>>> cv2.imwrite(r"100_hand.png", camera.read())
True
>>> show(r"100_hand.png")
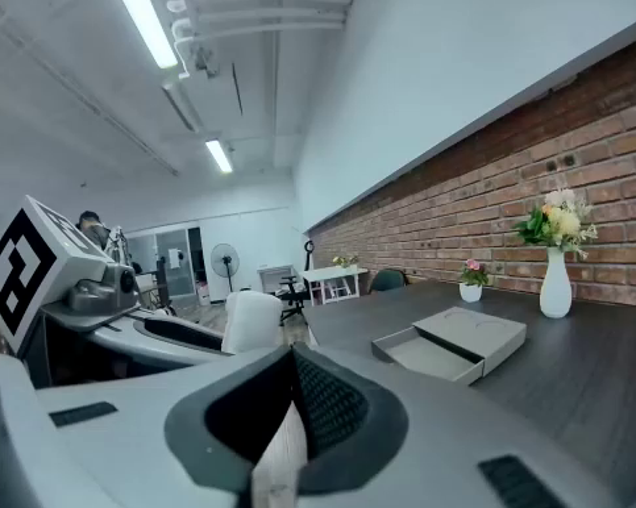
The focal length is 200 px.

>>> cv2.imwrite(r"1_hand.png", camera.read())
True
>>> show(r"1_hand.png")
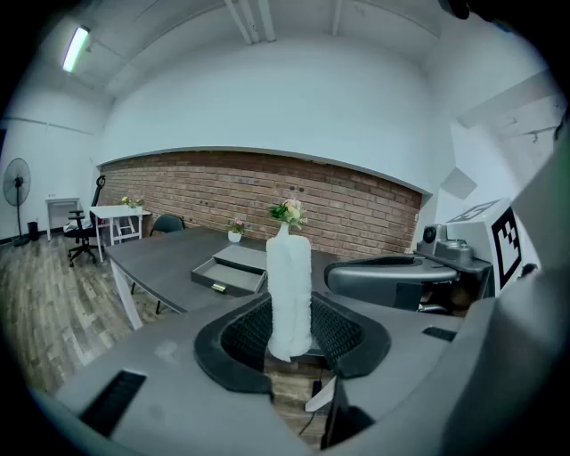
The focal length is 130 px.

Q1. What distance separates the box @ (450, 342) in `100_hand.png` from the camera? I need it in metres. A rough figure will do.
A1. Maybe 0.4 m.

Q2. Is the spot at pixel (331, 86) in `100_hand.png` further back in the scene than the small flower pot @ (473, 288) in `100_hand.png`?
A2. Yes.

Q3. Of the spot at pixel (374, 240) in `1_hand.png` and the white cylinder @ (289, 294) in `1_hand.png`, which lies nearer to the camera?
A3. The white cylinder @ (289, 294) in `1_hand.png` is the nearer one.

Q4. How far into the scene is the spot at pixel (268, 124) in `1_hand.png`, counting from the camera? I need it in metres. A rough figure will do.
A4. Its depth is about 0.8 m.

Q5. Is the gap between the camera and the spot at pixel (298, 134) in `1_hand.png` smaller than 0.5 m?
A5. No.

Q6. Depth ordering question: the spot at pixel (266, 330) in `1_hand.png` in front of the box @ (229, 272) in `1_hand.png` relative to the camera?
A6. Yes.

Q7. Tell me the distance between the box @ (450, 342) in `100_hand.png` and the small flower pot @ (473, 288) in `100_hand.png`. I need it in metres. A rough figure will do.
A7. It's about 0.4 m.

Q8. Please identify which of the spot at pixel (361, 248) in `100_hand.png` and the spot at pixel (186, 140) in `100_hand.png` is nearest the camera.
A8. It looks like the spot at pixel (361, 248) in `100_hand.png` is nearer.

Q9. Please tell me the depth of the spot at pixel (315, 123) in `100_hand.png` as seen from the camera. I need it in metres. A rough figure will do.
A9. Estimated at 2.3 m.

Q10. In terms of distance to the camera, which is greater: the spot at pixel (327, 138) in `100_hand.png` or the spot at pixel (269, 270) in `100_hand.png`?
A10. The spot at pixel (269, 270) in `100_hand.png`, it's more distant.

